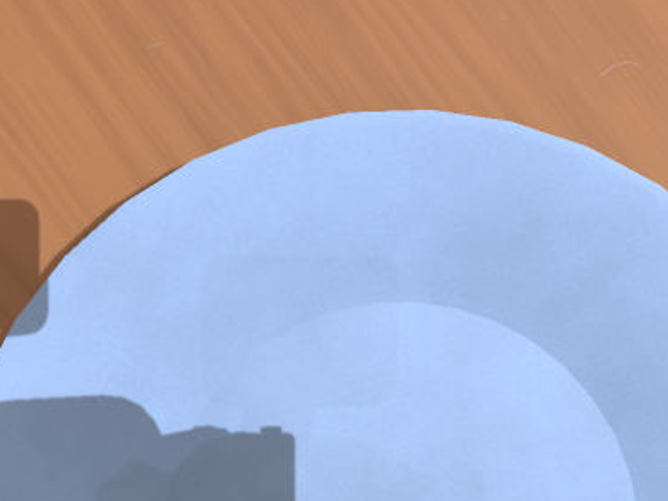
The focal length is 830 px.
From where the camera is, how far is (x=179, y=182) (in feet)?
0.582

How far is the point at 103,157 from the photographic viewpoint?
0.202 meters

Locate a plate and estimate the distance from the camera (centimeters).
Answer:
[416,406], 19.6 centimeters

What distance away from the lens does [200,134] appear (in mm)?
201

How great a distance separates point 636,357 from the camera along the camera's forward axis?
0.616 ft

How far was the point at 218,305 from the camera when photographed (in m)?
0.192

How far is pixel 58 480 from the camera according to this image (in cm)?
19.0

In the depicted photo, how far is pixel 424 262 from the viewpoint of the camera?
19.1 centimetres
